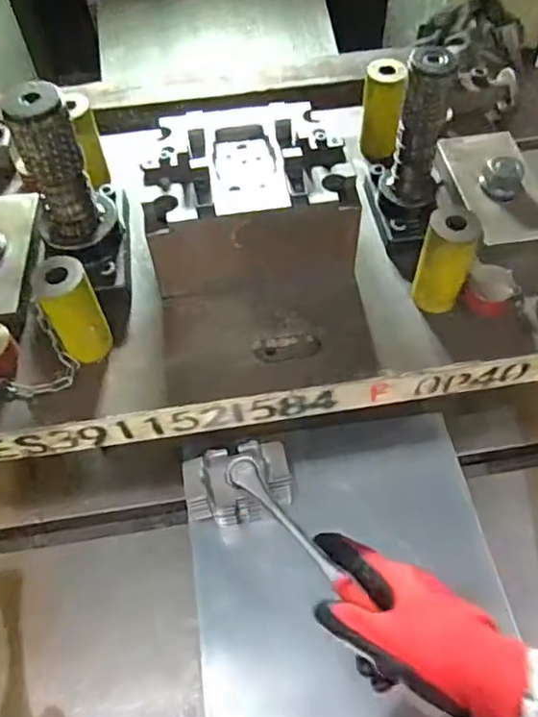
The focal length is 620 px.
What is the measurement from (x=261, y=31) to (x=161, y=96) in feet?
1.38

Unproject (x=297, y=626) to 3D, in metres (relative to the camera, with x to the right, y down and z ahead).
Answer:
(0.024, 0.222, 0.537)

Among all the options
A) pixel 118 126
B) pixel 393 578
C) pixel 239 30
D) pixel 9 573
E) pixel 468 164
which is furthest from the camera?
pixel 239 30

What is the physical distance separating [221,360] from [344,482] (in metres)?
0.18

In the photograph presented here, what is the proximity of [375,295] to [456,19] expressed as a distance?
522mm

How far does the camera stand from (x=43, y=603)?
55.5 cm

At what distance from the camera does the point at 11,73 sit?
1.00m

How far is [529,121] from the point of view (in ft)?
2.96

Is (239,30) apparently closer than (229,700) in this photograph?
No

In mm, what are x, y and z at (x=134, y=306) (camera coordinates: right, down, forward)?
(-124, -49, 572)

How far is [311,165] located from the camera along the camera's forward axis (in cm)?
51.4

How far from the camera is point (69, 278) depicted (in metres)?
0.47

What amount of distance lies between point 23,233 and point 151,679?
0.41 metres

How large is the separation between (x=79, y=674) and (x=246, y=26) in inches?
43.14

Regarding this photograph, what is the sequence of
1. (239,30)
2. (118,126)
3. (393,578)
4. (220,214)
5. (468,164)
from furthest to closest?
(239,30) → (118,126) → (468,164) → (220,214) → (393,578)

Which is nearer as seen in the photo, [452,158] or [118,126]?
[452,158]

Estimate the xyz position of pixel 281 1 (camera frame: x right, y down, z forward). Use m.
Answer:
(0.024, -0.726, 1.212)

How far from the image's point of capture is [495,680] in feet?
1.23

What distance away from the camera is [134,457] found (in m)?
0.62

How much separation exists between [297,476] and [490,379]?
7.95 inches

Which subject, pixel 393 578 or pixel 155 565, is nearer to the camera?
pixel 393 578

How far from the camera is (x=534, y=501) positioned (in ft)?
1.94

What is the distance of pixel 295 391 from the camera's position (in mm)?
526
